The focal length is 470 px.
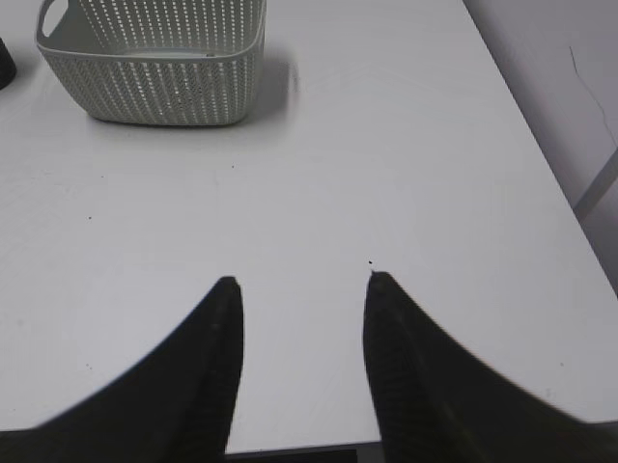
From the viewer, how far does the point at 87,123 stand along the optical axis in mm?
488

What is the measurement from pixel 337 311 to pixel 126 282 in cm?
16.8

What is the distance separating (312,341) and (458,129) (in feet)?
0.893

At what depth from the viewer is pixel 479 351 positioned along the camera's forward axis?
0.344 metres

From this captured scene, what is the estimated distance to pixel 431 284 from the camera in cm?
37.6

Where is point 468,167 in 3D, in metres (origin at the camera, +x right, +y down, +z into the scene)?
(0.150, -0.044, 0.453)

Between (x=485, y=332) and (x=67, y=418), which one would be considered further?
(x=485, y=332)

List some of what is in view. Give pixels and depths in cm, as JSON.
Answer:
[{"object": "basket", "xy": [159, 62], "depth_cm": 40.9}]

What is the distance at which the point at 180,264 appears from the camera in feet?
1.264

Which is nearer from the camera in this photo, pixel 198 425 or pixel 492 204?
pixel 198 425

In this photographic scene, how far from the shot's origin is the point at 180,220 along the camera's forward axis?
0.413m

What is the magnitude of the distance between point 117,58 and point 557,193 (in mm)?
408

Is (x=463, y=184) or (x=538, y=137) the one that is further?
(x=538, y=137)

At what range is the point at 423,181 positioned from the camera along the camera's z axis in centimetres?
44.1

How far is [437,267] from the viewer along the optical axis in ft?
1.263

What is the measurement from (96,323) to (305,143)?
24.7 cm

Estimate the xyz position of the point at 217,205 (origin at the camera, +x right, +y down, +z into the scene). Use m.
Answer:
(-0.084, -0.007, 0.422)

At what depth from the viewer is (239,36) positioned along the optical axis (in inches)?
21.31
